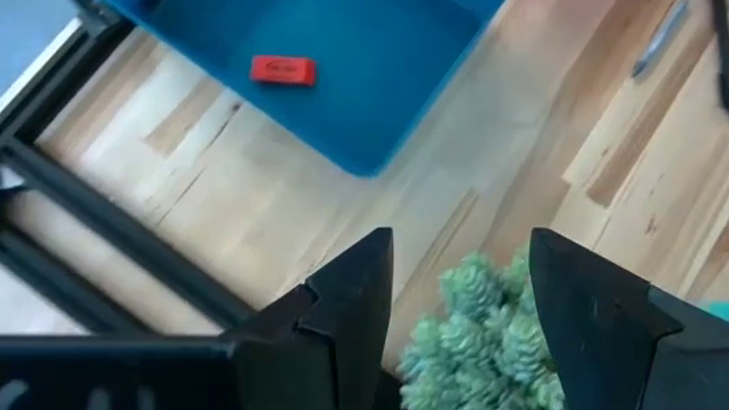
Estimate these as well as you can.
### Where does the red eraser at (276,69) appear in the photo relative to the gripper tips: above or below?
Above

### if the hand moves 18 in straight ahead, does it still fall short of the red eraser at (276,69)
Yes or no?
No

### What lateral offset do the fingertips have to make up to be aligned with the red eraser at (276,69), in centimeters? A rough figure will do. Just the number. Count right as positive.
-13

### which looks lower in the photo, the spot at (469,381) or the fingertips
The spot at (469,381)

